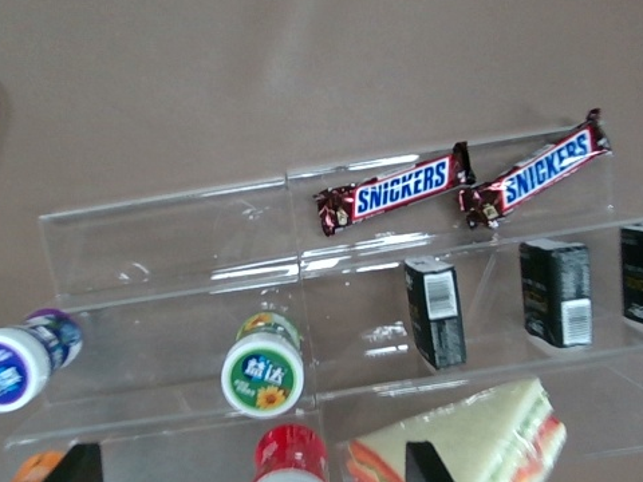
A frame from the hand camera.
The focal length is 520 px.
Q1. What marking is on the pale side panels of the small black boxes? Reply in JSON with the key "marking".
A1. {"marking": "barcode"}

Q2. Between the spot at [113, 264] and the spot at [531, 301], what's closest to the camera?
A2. the spot at [531, 301]

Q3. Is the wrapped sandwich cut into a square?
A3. No, it's a triangle.

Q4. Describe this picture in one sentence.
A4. A clear plastic tiered rack on a grey-brown surface holds candy bars, small black boxes, round plastic containers and a wrapped sandwich.

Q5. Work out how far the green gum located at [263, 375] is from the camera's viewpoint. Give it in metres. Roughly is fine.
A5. 0.34 metres

